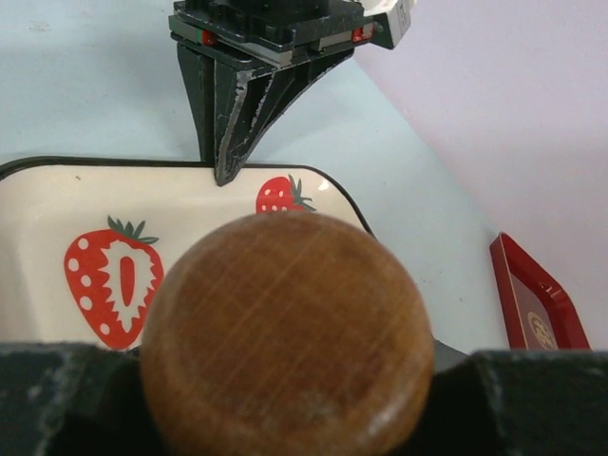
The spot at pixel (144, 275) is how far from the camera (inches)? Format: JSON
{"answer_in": 8.0}
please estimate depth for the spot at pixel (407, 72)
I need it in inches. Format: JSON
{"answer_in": 23.7}
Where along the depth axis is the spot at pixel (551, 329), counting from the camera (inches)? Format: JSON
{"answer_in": 21.3}
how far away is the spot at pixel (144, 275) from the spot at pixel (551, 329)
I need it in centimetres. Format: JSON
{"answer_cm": 54.2}
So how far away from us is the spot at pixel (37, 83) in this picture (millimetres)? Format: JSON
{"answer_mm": 231}
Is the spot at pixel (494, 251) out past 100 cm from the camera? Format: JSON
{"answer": false}
